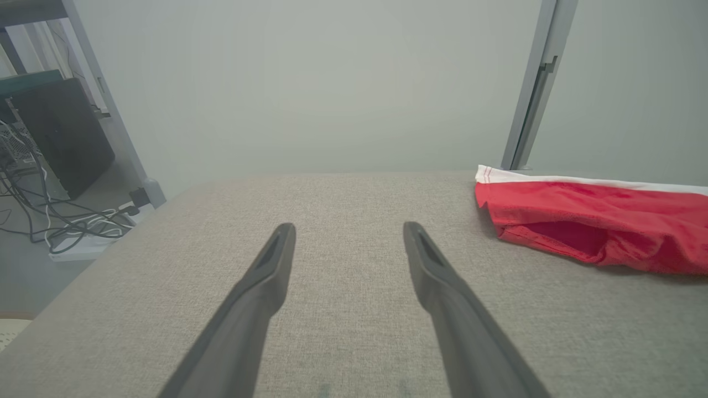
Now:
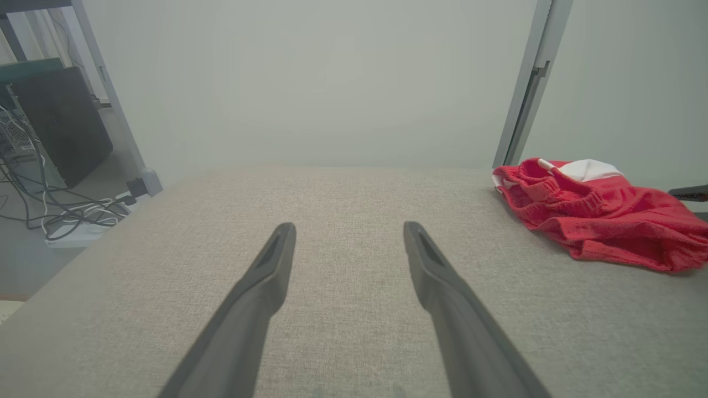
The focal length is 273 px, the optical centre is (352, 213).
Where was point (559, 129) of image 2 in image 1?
[568, 126]
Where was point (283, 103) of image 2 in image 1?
[285, 108]
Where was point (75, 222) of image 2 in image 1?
[78, 234]
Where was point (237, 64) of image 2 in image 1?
[237, 70]
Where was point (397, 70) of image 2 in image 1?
[401, 71]
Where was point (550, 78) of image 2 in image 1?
[558, 73]
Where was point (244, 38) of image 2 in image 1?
[244, 44]
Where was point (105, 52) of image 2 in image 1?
[103, 63]
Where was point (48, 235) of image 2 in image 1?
[52, 249]
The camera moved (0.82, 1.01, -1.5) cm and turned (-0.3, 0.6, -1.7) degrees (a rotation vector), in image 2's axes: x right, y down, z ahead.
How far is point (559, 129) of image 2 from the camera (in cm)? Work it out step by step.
In image 1: (568, 126)
Lens distortion: small
With the camera's turn undone = (568, 126) rotated by (0.3, -0.6, 1.7) degrees = (566, 132)
Disparity in x = 566 − 559 = 7 px, too small to triangulate
Estimated depth ≈ 66.1 cm
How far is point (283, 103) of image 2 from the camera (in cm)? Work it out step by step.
In image 1: (285, 108)
Lens distortion: small
With the camera's turn undone = (285, 108) rotated by (0.3, -0.6, 1.7) degrees = (285, 104)
Disparity in x = 285 − 283 = 2 px, too small to triangulate
Estimated depth ≈ 63.2 cm
